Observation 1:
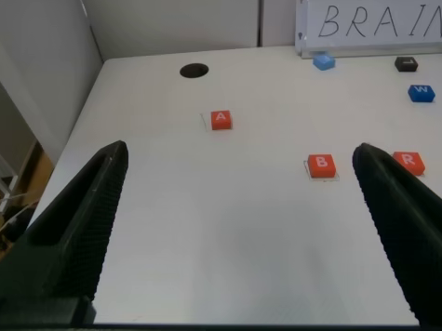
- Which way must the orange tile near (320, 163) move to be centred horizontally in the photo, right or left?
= left
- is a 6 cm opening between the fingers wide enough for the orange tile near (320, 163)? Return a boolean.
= true
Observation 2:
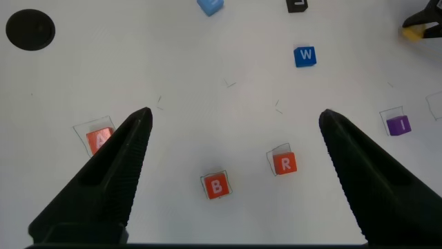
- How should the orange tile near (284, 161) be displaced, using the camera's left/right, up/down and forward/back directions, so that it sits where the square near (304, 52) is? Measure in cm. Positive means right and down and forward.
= [+3.9, -17.2, +2.0]
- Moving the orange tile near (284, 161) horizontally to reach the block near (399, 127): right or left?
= right
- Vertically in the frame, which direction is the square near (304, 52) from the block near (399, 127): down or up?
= up
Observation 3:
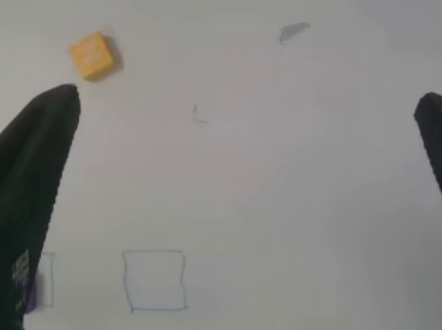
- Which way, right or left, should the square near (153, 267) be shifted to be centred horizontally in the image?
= right
